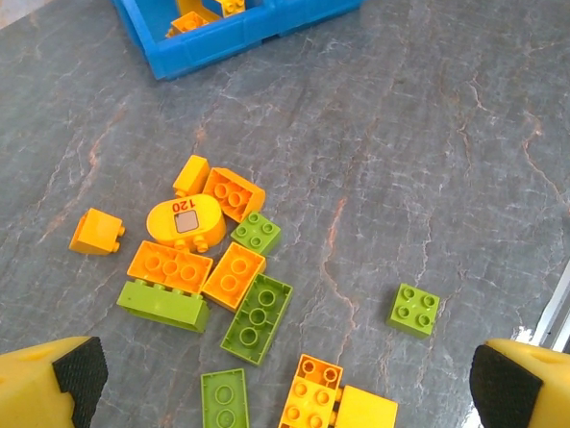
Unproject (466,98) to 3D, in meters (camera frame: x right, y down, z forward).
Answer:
(0.205, -0.130, 0.425)

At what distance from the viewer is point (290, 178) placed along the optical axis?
37.5cm

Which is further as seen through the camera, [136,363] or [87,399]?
[136,363]

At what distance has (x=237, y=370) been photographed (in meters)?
0.28

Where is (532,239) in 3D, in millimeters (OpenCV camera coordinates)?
(223, 23, 339)

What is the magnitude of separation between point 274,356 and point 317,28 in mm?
406

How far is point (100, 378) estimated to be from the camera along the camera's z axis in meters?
0.09

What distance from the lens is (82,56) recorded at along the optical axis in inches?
18.52

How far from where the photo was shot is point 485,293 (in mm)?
316

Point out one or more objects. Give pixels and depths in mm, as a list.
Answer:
- bin [221, 52]: 430 mm

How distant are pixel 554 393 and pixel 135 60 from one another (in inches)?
20.17

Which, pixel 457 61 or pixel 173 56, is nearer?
pixel 173 56

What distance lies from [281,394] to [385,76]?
35.9 cm

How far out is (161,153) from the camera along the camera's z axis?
0.39m

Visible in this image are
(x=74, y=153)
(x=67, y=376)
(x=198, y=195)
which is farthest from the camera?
(x=74, y=153)

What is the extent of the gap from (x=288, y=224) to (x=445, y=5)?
1.299 ft

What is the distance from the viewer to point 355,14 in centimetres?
50.2

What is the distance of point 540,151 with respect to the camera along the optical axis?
15.25 inches
